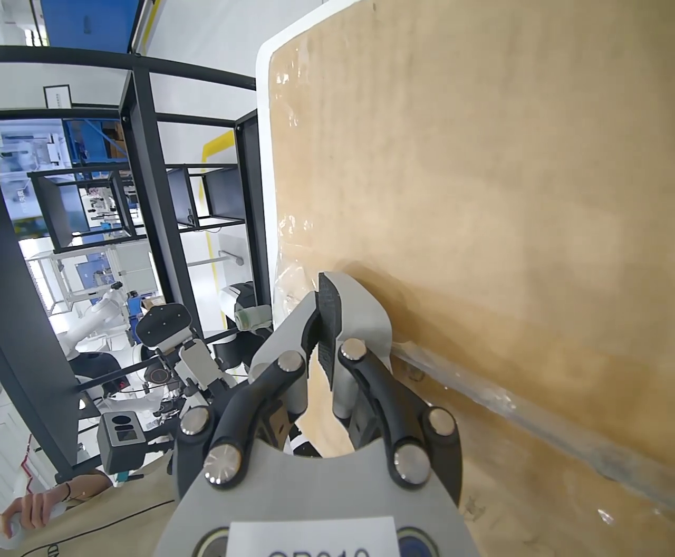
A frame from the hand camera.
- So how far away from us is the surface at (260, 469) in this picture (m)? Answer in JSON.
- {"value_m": 0.062}
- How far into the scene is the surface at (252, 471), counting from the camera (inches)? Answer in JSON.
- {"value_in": 2.4}
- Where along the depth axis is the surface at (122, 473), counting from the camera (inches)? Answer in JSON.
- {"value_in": 9.4}
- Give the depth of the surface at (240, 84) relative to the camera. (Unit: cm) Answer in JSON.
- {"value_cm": 52.4}
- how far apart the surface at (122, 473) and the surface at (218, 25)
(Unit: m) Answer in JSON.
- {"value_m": 2.181}
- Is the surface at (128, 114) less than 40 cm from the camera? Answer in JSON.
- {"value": false}
